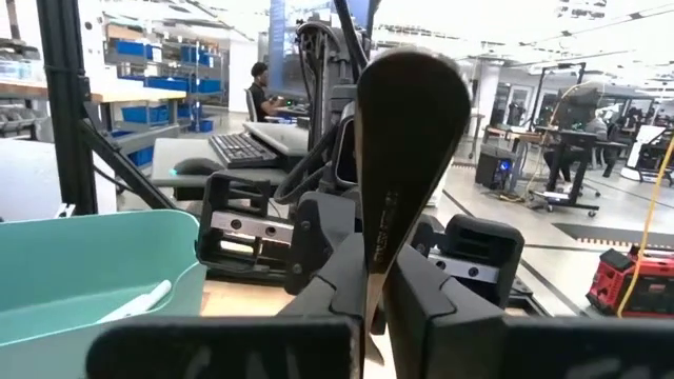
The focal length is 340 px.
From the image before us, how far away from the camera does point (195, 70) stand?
4.551 metres

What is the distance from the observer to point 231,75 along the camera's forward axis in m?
4.832

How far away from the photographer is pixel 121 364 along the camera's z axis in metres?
0.035

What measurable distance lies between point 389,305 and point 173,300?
34.8 cm

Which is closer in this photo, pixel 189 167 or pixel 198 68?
pixel 189 167

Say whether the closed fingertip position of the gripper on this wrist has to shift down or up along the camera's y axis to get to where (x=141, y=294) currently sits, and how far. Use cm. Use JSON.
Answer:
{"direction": "down", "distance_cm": 12.9}

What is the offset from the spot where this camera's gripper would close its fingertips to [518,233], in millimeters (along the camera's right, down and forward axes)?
(91, 5, 87)

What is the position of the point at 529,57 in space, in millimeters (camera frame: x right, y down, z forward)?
(2586, -1857, 4685)

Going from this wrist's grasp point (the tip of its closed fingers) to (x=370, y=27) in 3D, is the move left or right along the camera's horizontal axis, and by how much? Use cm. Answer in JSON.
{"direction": "right", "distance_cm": 6.0}

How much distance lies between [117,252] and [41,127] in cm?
330.0

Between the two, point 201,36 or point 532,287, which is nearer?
point 532,287

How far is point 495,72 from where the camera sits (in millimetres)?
4791

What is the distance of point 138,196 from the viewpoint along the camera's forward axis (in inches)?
20.35

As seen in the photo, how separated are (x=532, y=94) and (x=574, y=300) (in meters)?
3.367

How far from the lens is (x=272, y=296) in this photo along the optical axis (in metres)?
0.527

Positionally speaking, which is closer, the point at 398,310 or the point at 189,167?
the point at 398,310

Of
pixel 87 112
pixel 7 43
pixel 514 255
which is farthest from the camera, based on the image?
pixel 7 43

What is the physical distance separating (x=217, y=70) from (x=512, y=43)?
4.083 m

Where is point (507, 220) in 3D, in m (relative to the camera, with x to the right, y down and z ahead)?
(1.707, 0.300, 3.524)

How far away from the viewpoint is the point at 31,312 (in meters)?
0.426

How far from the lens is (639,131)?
170.67 inches

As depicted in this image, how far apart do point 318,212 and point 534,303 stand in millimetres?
518

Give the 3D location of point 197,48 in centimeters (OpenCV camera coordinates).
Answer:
(-193.8, -191.0, 454.2)

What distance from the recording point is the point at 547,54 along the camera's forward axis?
181.77 inches

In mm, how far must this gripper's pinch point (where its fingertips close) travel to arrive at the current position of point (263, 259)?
119

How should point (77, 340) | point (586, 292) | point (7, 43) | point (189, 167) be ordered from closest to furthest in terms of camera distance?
1. point (77, 340)
2. point (189, 167)
3. point (586, 292)
4. point (7, 43)

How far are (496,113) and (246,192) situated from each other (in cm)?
530.1
